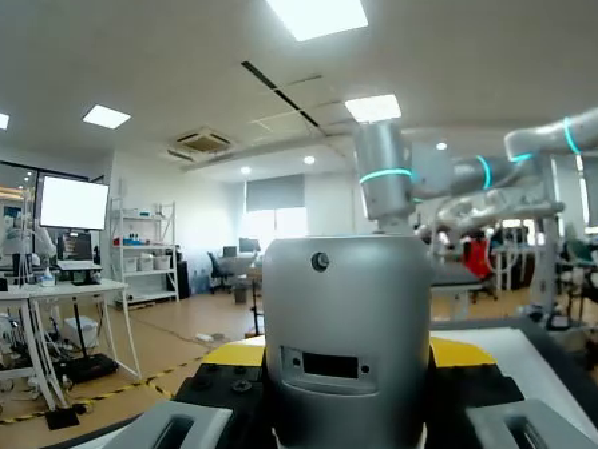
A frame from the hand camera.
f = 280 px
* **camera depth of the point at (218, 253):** 6.15 m.
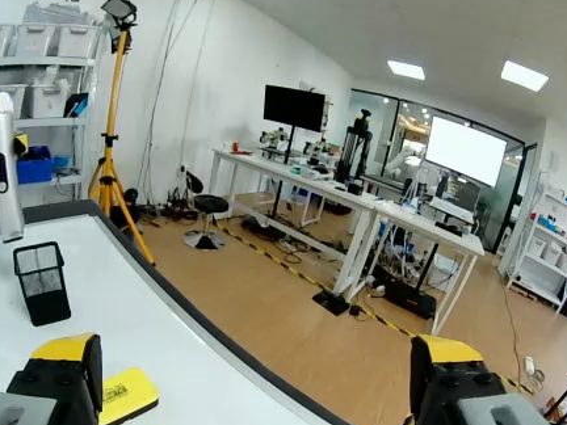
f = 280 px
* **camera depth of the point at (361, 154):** 4.33 m.
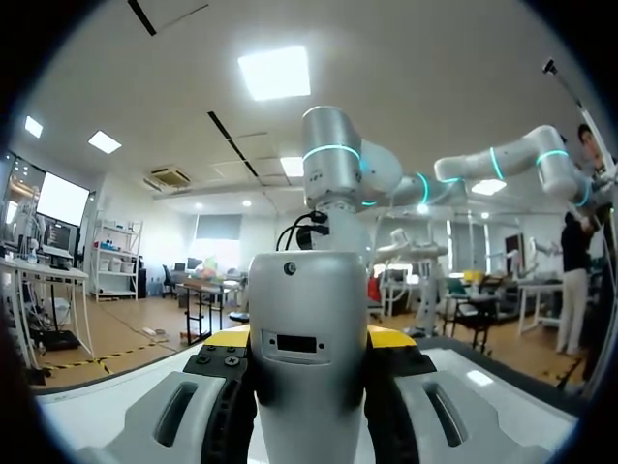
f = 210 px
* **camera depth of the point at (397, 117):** 1.92 m.
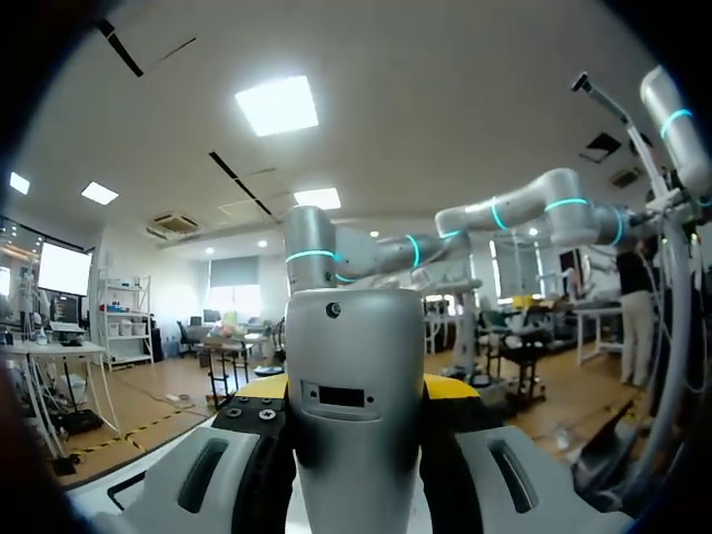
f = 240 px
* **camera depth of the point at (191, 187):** 2.31 m.
